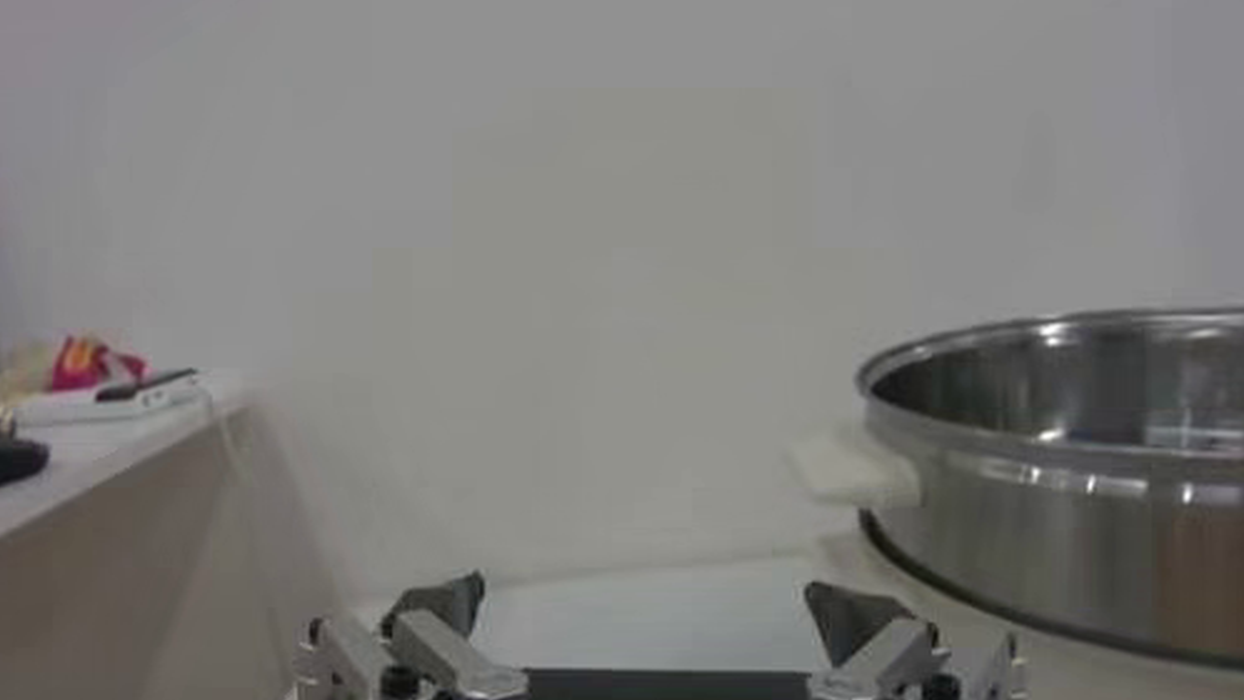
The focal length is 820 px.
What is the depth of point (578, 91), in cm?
65.4
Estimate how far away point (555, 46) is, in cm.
64.7
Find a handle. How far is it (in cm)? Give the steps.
Position in the image: (853, 471)
Edge pixels: (795, 468), (913, 468)
Size in the image = 913 - 795 = 118 px
Physical size ~ 5.2 cm
Distance = focal length * physical size / size in the image = 820 * 5.2 / 118 = 36.1 cm
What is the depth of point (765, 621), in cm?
62.4
